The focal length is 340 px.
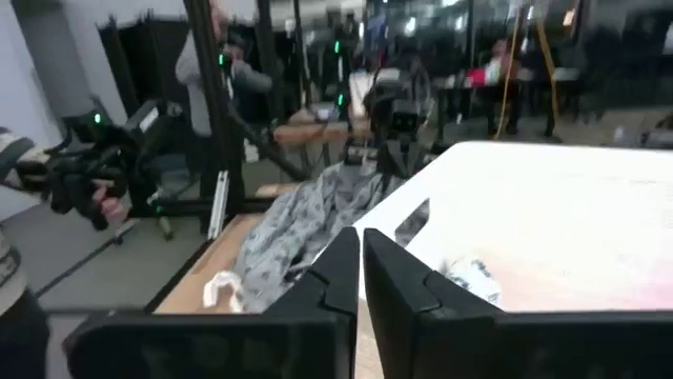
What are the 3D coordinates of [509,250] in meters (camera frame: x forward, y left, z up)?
(0.407, -0.207, -0.071)

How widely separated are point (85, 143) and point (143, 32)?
6.217 ft

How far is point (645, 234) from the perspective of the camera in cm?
32.8

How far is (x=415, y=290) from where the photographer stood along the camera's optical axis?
67 millimetres

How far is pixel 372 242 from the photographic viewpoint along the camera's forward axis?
0.094 meters

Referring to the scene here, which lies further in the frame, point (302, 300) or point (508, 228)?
point (508, 228)

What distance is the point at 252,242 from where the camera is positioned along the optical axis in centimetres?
51.8

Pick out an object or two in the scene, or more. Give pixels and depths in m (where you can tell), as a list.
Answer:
- person [206, 79]
- basket [547, 212]: 0.373 m

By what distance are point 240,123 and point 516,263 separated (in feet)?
1.923

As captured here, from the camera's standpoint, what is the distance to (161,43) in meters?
2.156

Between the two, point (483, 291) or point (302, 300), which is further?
point (483, 291)

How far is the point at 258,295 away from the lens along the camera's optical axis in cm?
47.5

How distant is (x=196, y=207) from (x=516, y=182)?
0.685 metres

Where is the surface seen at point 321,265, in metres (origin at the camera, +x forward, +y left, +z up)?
(0.078, 0.004, -0.017)

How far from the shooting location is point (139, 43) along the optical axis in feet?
7.290

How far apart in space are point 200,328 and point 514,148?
0.407 meters

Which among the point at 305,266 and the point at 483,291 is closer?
the point at 483,291

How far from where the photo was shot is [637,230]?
0.330m
